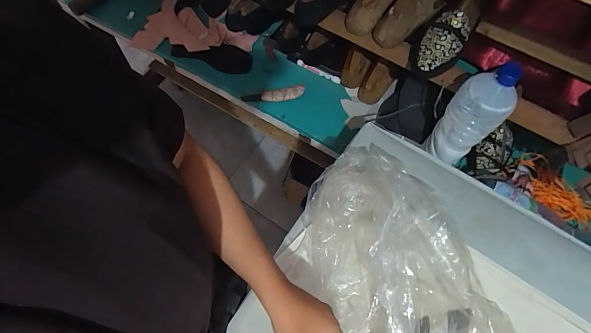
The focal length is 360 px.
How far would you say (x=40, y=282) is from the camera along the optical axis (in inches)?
7.21

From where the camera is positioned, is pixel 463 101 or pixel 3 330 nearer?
pixel 3 330

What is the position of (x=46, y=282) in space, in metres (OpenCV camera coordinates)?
(-0.126, 0.059, 0.185)

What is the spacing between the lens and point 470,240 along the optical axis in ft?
1.928

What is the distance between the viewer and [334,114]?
0.849 m

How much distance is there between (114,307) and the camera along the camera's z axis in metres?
0.211

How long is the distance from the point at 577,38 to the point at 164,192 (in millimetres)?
807

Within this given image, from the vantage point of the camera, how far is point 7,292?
172 millimetres

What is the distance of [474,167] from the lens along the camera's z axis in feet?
2.584

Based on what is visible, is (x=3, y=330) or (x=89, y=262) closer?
(x=3, y=330)

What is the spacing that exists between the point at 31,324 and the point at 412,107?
75.0 centimetres

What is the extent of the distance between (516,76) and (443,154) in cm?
19.6

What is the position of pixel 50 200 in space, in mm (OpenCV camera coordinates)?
(-128, 18, 191)

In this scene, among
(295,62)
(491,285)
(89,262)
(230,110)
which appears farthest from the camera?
(230,110)

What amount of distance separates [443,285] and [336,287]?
0.530 feet

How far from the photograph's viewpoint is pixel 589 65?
672mm

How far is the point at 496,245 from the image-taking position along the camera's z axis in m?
0.586

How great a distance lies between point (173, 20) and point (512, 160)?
885 millimetres

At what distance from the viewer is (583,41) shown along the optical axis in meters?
0.686

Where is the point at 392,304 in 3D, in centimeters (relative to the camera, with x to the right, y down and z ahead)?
(11.9, 17.0, 44.7)

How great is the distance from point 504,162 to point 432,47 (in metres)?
0.330

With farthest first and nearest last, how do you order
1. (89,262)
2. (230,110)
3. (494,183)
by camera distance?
(230,110), (494,183), (89,262)

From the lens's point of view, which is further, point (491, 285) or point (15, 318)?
point (491, 285)
